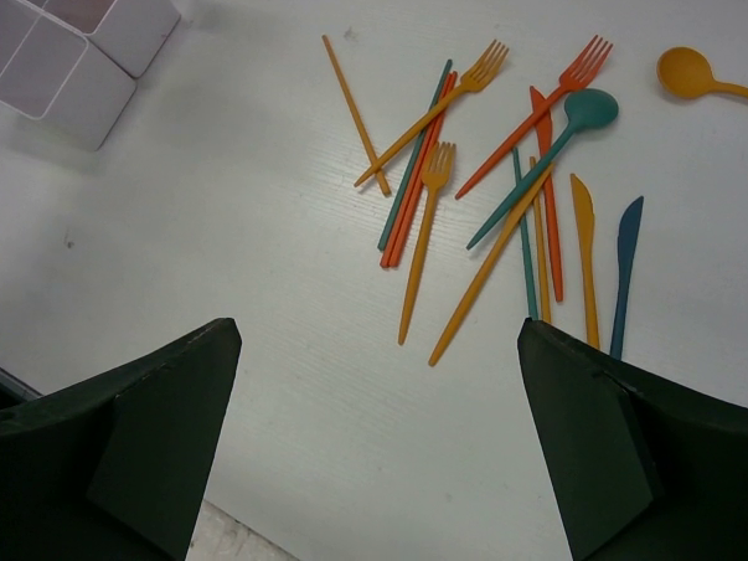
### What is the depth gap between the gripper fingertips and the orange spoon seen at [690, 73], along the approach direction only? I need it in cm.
Around 28.1 cm forward.

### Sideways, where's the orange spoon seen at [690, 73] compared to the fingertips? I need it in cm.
Best guess: 24.7 cm right.

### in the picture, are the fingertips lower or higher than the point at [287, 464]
The fingertips are higher in the picture.

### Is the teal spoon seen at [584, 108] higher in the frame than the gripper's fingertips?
Yes.

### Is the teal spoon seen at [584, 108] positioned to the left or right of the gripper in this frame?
Confirmed: right.

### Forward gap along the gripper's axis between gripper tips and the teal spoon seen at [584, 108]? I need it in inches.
10.6 in.

